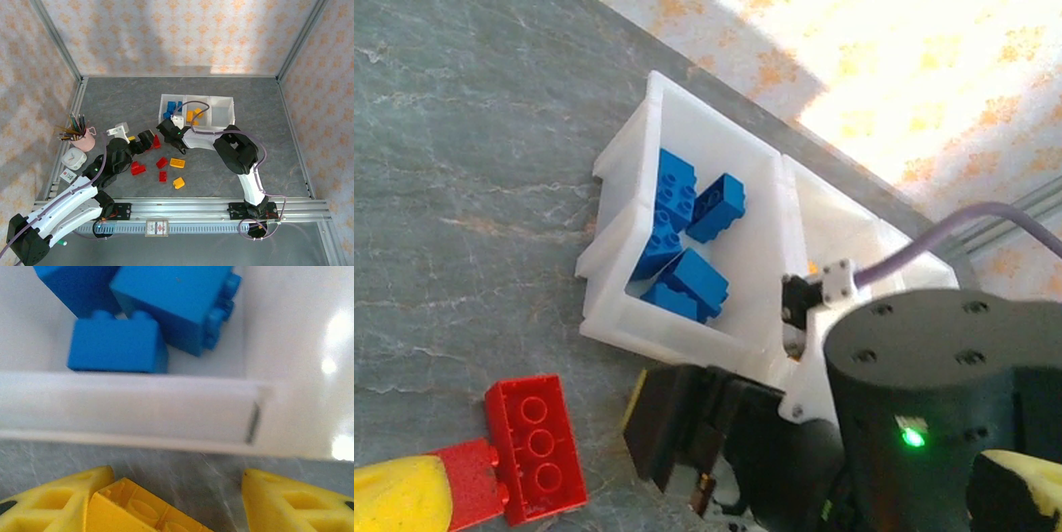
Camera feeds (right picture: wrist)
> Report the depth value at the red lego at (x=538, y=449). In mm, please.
245mm.
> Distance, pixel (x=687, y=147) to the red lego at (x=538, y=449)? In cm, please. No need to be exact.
It's about 24cm.
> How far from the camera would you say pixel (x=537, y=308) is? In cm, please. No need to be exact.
Pixel (x=537, y=308) sits about 30cm away.
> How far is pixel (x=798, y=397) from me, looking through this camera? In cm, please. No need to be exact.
That's 23cm.
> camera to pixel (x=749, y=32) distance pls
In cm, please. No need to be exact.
Estimated at 59cm.
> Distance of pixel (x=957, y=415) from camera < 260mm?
Yes.
